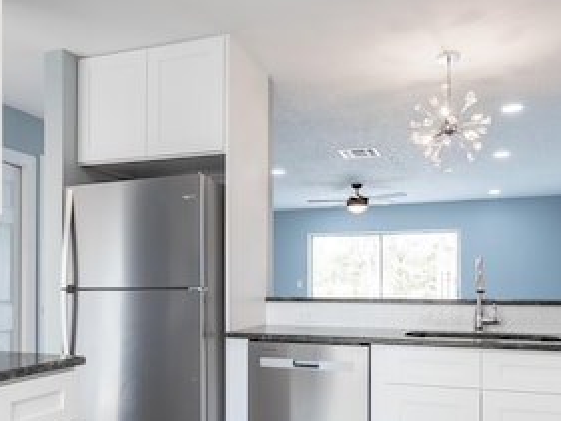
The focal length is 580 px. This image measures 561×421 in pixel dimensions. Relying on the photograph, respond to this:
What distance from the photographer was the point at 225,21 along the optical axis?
3042 millimetres

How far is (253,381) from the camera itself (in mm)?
2918

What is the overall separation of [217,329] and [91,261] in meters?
0.77

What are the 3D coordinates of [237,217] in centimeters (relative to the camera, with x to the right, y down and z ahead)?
(-25, 5, 321)

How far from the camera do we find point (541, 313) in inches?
122

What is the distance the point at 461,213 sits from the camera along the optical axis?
30.3 ft

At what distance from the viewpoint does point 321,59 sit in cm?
359

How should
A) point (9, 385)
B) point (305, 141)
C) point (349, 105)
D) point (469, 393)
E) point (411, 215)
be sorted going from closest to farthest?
point (9, 385), point (469, 393), point (349, 105), point (305, 141), point (411, 215)

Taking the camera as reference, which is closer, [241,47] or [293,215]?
[241,47]

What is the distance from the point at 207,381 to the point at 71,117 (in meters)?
1.71

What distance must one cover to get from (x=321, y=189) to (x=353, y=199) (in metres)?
0.73

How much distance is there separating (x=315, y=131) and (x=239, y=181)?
210 cm

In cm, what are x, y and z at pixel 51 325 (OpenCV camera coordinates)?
(-129, 65, 311)

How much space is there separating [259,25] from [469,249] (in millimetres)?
6929

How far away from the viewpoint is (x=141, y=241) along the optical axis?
9.75ft

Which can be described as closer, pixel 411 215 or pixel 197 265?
pixel 197 265

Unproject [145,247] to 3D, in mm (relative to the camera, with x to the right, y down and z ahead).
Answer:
(-709, 201, 2964)

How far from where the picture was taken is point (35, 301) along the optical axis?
415 centimetres

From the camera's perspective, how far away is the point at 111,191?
10.0 ft

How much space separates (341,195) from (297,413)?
5.99 metres

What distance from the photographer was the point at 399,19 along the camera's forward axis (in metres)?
3.07

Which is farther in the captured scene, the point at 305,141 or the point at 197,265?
the point at 305,141

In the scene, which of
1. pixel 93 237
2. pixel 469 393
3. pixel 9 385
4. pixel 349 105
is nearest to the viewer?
pixel 9 385
